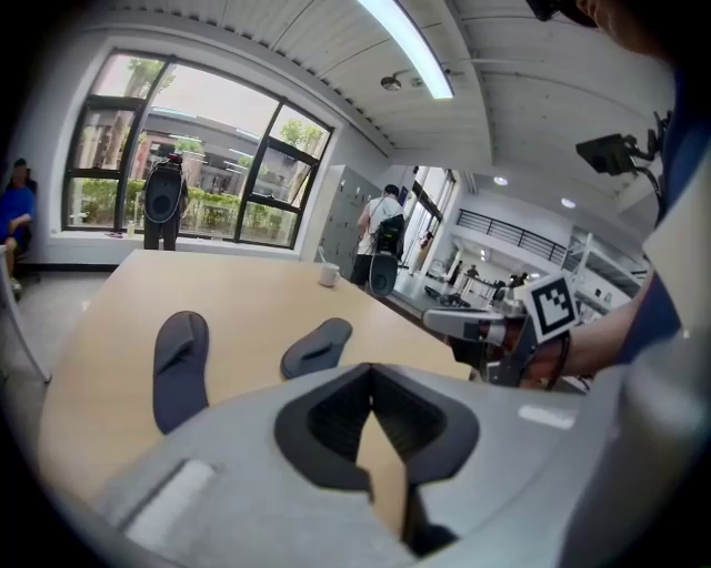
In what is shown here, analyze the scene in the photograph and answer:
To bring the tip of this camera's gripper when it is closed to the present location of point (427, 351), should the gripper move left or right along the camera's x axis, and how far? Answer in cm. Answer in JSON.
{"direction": "right", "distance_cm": 21.9}

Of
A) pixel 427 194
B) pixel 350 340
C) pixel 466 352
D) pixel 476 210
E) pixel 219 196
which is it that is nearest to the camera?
pixel 466 352

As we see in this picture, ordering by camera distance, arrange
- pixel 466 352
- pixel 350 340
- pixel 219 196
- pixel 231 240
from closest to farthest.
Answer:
1. pixel 466 352
2. pixel 350 340
3. pixel 219 196
4. pixel 231 240

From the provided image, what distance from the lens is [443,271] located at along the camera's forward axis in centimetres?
591.5

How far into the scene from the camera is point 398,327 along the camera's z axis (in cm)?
60.0

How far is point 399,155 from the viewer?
2594 millimetres

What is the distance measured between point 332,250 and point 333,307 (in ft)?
6.327

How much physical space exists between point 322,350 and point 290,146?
2700mm

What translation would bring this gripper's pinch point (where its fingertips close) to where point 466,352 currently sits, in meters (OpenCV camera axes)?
(0.148, 0.050, 0.096)

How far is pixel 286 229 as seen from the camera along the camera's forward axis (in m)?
2.530

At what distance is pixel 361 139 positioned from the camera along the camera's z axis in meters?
2.237

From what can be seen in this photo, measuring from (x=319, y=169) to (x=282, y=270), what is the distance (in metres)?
2.278

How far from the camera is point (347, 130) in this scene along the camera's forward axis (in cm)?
201.9

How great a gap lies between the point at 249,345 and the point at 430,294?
3.563 m

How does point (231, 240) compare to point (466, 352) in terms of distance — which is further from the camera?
point (231, 240)

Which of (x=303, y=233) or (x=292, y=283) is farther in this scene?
(x=303, y=233)

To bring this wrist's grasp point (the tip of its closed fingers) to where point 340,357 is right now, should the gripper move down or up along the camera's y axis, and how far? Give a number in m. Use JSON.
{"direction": "down", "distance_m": 0.125}

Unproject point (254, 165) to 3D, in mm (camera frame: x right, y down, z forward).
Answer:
(-1348, -1511, 1708)

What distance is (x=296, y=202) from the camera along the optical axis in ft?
7.961

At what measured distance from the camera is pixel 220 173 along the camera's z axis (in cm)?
151.8

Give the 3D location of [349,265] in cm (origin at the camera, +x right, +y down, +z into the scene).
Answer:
(-15.0, -26.3, 279.6)

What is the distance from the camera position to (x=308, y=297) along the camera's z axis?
23.09 inches

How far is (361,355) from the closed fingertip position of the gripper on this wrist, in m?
0.316

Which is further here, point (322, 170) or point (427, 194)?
point (427, 194)

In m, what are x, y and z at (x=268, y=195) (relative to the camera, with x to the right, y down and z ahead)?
(-1.306, -1.244, 2.091)

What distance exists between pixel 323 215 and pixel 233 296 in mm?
1967

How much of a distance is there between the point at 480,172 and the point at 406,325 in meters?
2.508
